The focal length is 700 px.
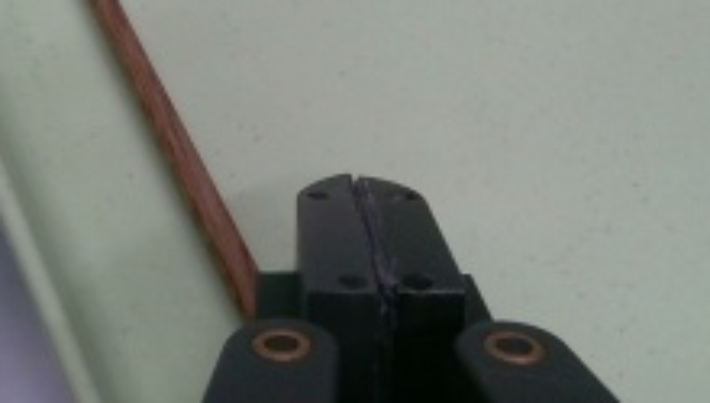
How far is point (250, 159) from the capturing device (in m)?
0.121

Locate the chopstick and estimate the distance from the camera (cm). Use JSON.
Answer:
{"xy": [153, 111], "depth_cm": 11.8}

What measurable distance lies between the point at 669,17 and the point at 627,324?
7.4 cm

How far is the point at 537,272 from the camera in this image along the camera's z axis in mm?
125

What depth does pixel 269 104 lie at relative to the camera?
12.6 centimetres

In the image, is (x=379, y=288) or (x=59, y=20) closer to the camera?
(x=379, y=288)

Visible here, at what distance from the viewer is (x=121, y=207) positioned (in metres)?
0.111

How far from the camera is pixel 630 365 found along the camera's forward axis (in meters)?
0.121

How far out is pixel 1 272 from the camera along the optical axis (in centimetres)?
10.4

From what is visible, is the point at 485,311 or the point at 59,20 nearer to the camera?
the point at 485,311

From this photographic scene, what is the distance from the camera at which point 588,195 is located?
13.4cm

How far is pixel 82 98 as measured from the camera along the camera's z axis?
0.118m

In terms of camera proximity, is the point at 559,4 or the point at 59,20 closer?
the point at 59,20

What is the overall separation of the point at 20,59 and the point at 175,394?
6.5 cm

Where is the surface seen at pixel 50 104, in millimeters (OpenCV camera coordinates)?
(-52, -17, 116)

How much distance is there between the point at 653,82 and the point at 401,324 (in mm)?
99

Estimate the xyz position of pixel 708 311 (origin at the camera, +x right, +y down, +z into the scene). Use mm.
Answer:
(62, 20, 130)

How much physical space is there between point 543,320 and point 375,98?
49mm
